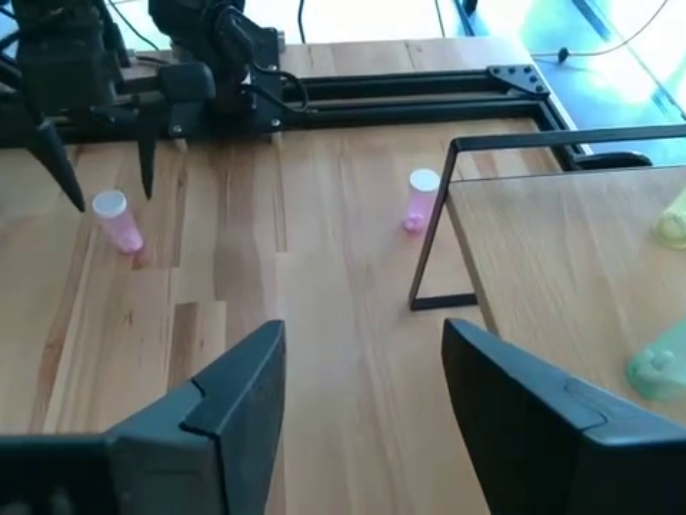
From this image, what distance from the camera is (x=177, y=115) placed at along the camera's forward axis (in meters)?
0.50

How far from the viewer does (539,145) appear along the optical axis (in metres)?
0.27

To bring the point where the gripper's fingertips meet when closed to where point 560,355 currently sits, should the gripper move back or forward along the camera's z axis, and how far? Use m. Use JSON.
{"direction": "forward", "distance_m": 0.115}

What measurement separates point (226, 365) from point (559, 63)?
2478 millimetres

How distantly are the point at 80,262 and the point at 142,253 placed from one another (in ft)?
0.18

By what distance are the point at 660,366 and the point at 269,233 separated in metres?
0.33

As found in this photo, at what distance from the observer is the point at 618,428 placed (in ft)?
0.20

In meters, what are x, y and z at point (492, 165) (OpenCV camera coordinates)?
(0.163, -0.101, 0.514)

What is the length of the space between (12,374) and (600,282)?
1.372 feet

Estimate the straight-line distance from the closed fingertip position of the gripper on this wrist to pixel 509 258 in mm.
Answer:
172

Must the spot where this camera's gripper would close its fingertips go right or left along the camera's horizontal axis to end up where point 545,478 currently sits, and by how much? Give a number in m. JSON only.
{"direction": "right", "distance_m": 0.022}

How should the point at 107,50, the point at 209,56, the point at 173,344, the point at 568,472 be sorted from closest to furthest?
the point at 568,472 → the point at 107,50 → the point at 173,344 → the point at 209,56

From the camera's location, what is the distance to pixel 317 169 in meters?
0.50

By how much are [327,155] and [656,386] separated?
15.06 inches

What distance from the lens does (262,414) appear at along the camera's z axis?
7.9cm

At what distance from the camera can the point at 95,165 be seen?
49.1 cm

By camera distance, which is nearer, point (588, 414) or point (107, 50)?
point (588, 414)

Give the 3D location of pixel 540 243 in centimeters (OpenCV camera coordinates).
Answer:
(11.1, -0.8, 26.4)

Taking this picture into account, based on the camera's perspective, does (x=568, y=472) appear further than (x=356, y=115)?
No

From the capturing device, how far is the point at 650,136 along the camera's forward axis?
0.27 m

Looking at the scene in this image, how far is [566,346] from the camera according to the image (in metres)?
0.23

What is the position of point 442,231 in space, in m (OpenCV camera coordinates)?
(0.096, -0.026, 0.454)

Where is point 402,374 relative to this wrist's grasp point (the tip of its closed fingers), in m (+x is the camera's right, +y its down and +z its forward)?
(0.039, 0.073, 0.259)

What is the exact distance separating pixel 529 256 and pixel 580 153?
0.31m

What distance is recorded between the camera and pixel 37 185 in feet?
1.54

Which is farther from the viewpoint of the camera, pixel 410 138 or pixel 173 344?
pixel 410 138

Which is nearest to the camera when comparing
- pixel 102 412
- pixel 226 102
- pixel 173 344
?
pixel 102 412
